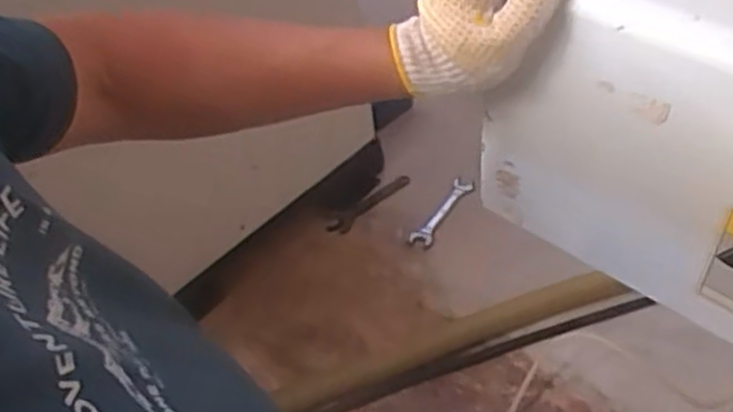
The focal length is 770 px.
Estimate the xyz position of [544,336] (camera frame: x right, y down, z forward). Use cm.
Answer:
(38.0, 27.7, 163.7)

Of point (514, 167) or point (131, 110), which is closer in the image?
point (131, 110)

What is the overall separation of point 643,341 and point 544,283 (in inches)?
9.87

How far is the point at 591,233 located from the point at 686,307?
85 millimetres

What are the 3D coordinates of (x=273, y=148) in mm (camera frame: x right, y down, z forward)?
(-188, -116, 1549)

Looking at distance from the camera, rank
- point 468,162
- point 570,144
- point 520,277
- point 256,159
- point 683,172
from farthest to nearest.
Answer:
point 468,162, point 520,277, point 256,159, point 570,144, point 683,172

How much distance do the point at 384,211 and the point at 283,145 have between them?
43.6 cm

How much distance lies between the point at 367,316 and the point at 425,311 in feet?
0.437

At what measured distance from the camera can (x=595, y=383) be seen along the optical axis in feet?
5.169

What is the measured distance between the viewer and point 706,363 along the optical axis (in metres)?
1.508

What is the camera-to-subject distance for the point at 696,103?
44.8 centimetres

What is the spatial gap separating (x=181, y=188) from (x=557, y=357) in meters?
0.853

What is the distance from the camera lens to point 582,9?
45.6 cm

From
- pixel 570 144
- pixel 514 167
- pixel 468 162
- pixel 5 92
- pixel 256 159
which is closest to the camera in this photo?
pixel 5 92

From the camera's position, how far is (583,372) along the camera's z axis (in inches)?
62.52

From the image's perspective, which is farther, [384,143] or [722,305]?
[384,143]

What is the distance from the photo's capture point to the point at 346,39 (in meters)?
0.525

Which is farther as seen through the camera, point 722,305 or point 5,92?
point 722,305

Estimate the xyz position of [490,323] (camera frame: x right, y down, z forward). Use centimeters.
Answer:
(27.6, 26.1, 170.5)

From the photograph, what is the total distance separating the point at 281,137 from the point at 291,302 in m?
0.430

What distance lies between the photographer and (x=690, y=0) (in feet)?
1.422

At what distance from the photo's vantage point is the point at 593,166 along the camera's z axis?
53.4 centimetres

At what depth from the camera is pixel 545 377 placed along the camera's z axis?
1.601m
